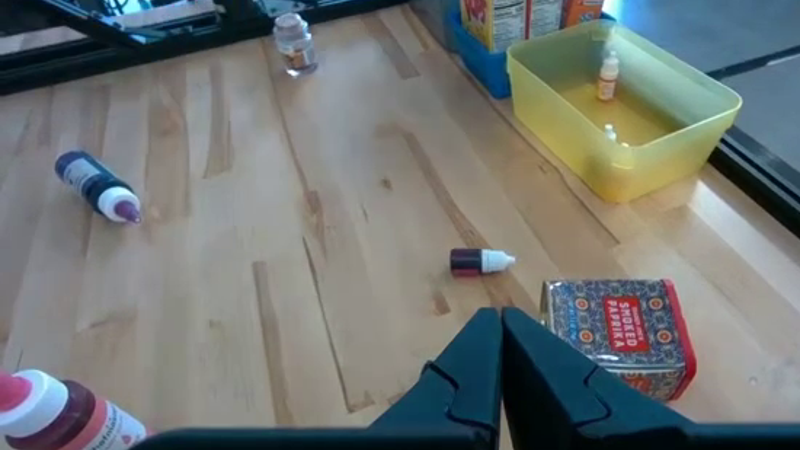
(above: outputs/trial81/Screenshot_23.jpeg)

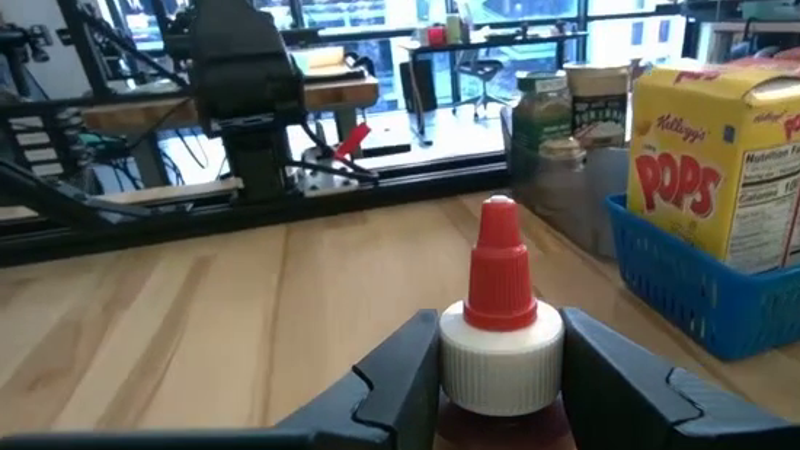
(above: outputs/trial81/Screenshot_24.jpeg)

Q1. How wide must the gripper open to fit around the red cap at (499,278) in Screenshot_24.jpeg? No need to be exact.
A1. 0.01 meters

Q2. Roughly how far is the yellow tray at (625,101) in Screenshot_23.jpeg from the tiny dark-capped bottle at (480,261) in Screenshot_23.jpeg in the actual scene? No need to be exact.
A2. 0.26 meters

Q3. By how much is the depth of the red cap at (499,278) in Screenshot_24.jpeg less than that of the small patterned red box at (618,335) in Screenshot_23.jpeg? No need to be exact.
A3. 0.19 meters

